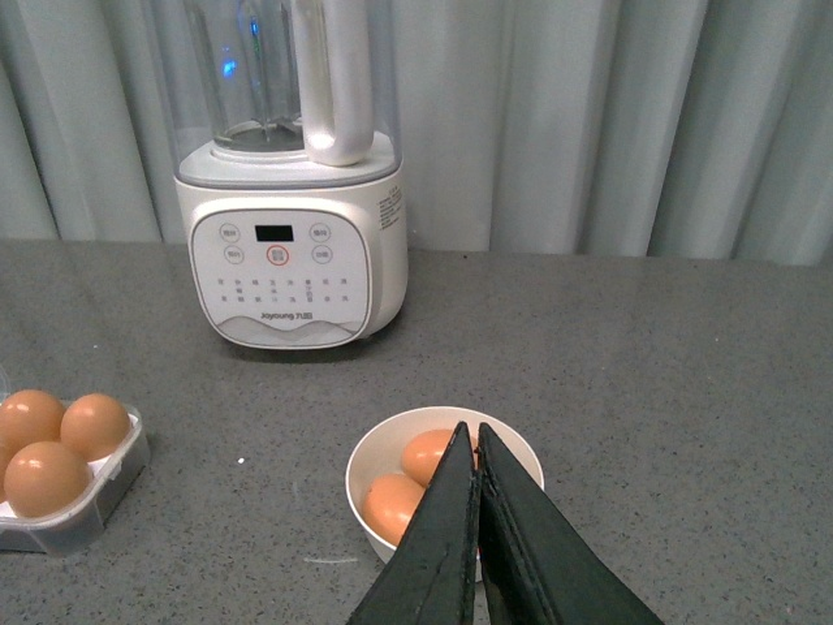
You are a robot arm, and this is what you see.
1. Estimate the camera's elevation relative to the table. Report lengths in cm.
It's 29 centimeters up.
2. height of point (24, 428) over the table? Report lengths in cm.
Its height is 5 centimeters.
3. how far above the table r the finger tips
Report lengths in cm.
The drop is 22 centimeters.
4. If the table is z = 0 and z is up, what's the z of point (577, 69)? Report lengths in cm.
It's 23 centimeters up.
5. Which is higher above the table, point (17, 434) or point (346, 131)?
Point (346, 131) is higher.
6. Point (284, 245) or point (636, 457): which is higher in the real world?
It's point (284, 245).
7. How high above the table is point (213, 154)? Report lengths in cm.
Its height is 18 centimeters.
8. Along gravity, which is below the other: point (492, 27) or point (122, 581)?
Point (122, 581) is lower.
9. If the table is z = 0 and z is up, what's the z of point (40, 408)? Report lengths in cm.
It's 5 centimeters up.
